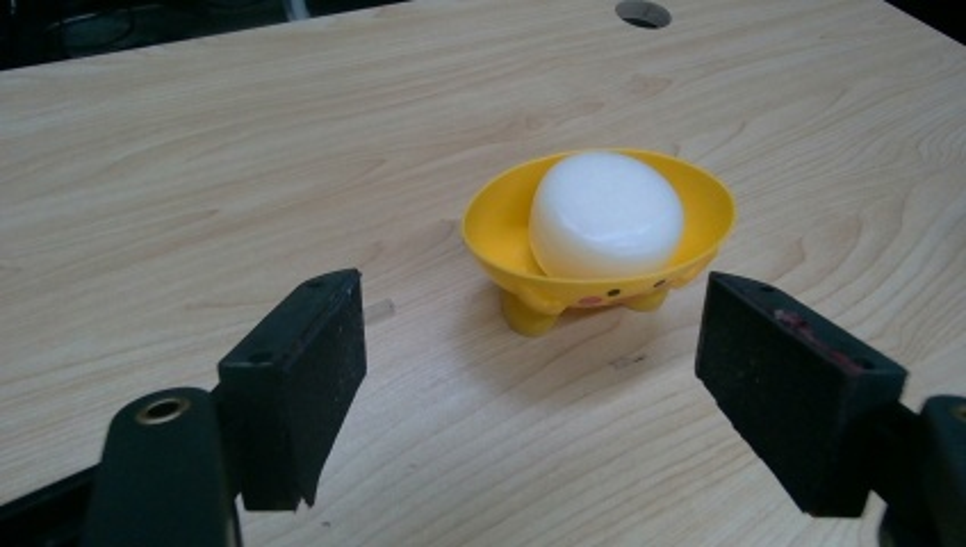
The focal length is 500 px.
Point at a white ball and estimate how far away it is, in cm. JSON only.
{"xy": [604, 213], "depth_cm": 20.4}
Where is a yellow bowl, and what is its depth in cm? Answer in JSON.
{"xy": [541, 295], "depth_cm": 20.4}
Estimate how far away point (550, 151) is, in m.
0.320
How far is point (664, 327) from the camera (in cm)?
25.1
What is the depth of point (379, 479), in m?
0.199
